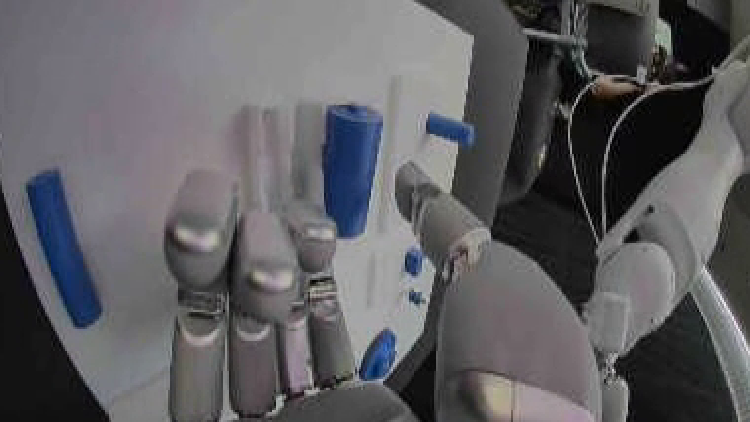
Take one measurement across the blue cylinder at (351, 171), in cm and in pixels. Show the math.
Physical size ~ 2.6 cm
Endpoints: (325, 169), (374, 174)
Apparent size = sqrt((374 - 325)**2 + (174 - 169)**2) = 49 px
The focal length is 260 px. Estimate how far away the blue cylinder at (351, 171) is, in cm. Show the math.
Distance = focal length * physical size / apparent size = 260 * 2.6 / 49 = 13.8 cm
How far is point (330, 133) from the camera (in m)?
0.131
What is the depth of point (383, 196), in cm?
21.1
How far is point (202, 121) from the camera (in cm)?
9.9
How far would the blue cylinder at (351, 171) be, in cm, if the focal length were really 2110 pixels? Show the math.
Distance = focal length * physical size / apparent size = 2110 * 2.6 / 49 = 112.0 cm
